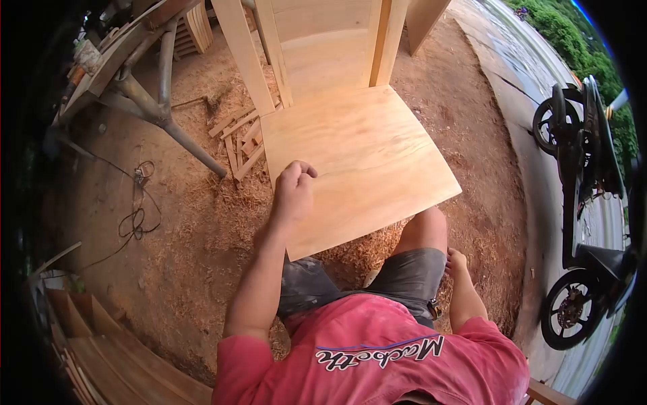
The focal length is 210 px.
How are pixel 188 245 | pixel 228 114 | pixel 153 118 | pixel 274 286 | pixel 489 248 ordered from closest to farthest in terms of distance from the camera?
pixel 274 286 → pixel 153 118 → pixel 489 248 → pixel 188 245 → pixel 228 114

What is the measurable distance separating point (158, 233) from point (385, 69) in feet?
4.19

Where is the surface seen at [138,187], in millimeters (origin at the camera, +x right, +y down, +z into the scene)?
(-1211, -110, 891)

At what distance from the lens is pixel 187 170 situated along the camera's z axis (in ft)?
3.18

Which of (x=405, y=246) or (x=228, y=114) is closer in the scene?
(x=405, y=246)

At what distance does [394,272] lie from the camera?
0.56 meters

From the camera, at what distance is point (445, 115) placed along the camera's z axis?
3.287 feet

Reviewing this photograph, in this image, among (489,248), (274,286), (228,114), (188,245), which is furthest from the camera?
(228,114)

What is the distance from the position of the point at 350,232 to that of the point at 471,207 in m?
0.77

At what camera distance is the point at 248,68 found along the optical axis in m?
0.36

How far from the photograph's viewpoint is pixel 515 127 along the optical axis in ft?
2.76

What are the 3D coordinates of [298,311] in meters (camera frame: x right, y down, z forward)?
(-0.080, 0.286, 0.495)

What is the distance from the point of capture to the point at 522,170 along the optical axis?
2.574 ft

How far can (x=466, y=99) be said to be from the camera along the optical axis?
99.8cm

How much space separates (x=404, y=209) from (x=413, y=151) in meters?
0.16

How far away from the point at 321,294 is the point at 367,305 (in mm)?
155

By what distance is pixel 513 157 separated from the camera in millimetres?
820

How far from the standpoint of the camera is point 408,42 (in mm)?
1192

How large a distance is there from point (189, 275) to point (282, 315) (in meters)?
0.62

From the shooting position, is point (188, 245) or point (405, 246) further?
point (188, 245)

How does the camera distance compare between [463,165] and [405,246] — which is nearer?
[405,246]

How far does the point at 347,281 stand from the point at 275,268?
0.55 meters

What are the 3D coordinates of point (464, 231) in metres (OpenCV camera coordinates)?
(0.637, 0.128, 0.820)
